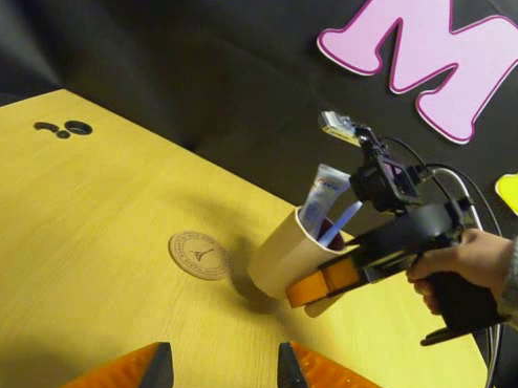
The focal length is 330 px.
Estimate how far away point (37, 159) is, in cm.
44.2
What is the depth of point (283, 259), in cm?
35.6
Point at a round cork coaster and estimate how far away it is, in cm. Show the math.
Pixel: (198, 253)
Endpoints: (170, 240), (229, 269)
Apparent span = sqrt((229 - 170)**2 + (269 - 240)**2) = 66 px
Real span ~ 9.5 cm
Depth = focal length * real span / apparent span = 330 * 9.5 / 66 = 47.5 cm
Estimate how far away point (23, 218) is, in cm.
34.4
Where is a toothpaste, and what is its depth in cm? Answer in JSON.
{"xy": [333, 182], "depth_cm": 34.7}
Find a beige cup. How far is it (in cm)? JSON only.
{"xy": [287, 258], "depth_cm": 35.3}
